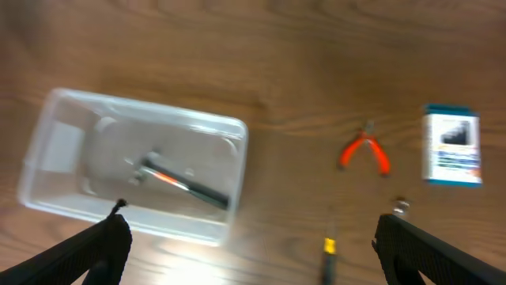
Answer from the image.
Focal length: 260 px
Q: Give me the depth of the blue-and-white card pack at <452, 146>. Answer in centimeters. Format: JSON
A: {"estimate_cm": 43.9}
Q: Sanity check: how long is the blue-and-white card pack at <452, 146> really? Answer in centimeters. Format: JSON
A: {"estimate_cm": 14.2}
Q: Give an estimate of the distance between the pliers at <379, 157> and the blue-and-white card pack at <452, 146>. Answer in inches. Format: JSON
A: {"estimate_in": 4.8}
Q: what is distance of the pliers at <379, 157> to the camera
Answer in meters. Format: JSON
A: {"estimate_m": 0.458}
